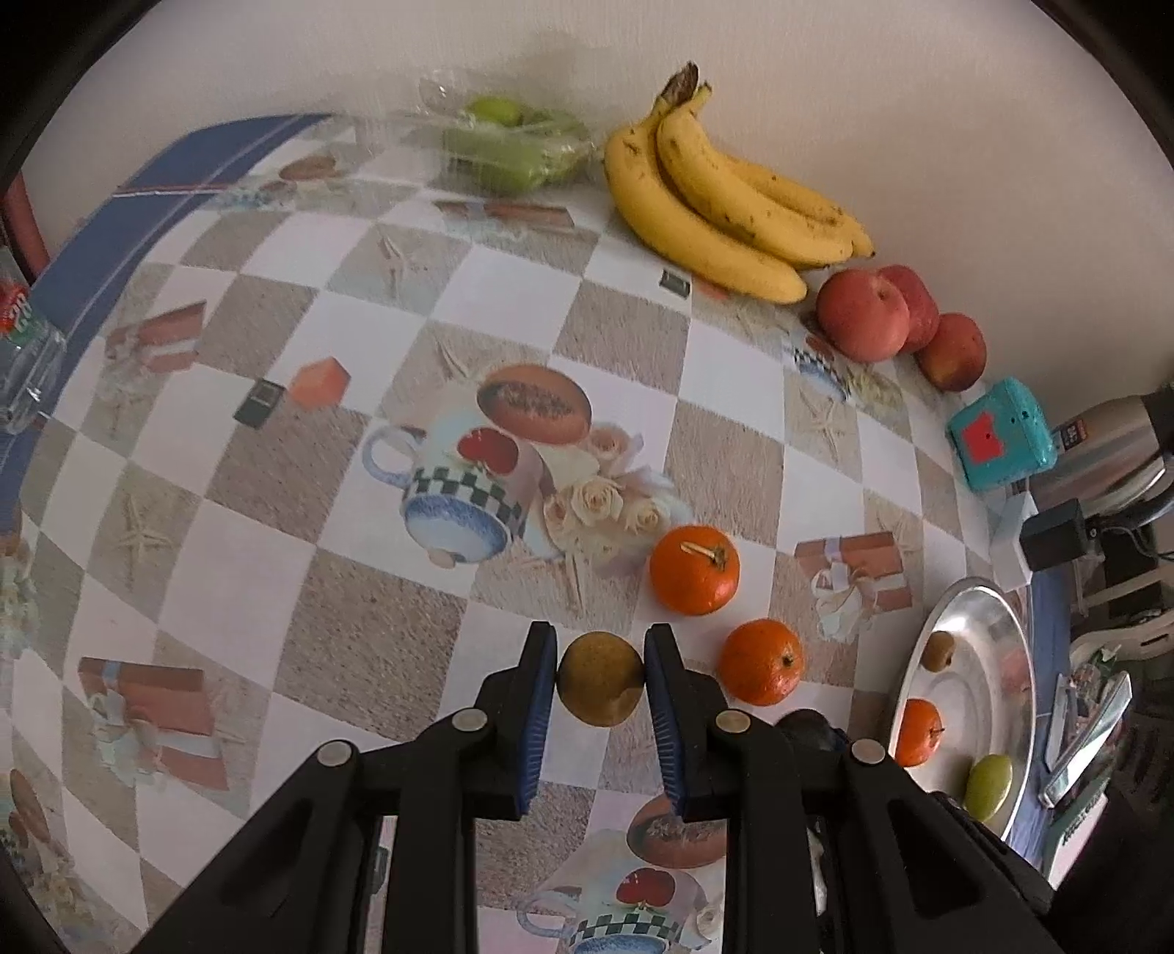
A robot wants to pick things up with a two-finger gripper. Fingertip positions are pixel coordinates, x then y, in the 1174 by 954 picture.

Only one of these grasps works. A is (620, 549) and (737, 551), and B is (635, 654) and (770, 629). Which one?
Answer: A

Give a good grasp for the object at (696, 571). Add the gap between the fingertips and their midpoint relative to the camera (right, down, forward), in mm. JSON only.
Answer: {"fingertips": [[657, 511], [710, 638]], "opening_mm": 58, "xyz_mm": [37, 24, 183]}

